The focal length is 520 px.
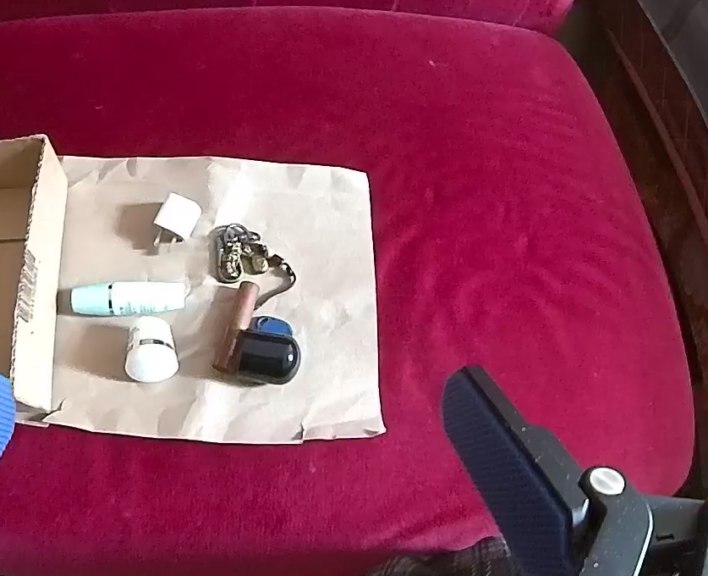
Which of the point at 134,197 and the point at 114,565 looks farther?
the point at 134,197

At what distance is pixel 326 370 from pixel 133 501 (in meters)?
0.176

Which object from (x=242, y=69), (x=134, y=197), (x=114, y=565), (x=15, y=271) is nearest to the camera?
(x=114, y=565)

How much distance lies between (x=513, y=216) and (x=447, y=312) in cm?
13.1

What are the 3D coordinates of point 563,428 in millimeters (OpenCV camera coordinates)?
(190, 127, 425)

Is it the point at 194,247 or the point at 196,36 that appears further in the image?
the point at 196,36

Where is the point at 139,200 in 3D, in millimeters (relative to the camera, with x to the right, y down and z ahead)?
(-184, -74, 415)

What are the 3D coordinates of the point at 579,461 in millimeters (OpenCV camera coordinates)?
(207, 157, 416)

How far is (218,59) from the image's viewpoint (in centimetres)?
49.5

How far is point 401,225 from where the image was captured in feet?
1.517

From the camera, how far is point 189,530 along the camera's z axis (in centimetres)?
33.8

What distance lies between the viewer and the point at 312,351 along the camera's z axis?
402 millimetres

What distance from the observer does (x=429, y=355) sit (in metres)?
0.426

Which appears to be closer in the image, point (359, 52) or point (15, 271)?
point (15, 271)

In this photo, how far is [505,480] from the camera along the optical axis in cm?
9.2

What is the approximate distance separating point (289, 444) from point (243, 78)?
357 mm

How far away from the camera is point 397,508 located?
0.376m

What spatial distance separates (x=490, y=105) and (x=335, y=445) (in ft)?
1.290

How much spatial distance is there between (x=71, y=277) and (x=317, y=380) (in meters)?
0.216

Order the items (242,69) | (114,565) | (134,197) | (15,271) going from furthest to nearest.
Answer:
(242,69), (134,197), (15,271), (114,565)

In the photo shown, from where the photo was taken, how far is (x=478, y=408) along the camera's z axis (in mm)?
103

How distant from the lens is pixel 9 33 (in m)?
0.459

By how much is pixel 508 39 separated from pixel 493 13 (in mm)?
47
